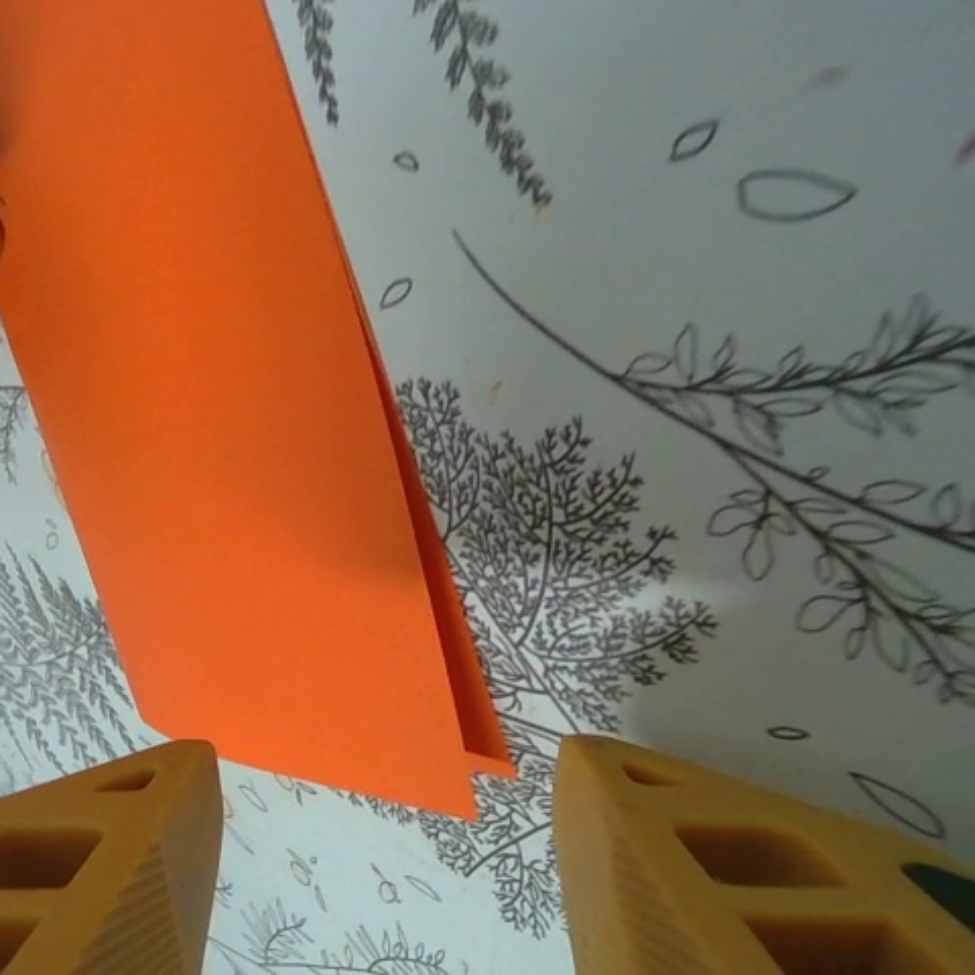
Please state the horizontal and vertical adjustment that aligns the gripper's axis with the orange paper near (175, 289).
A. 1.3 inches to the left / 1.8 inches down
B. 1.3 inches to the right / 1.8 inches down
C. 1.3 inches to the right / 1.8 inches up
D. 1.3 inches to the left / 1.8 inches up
D. 1.3 inches to the left / 1.8 inches up
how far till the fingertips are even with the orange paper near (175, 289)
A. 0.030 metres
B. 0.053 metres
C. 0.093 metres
B. 0.053 metres
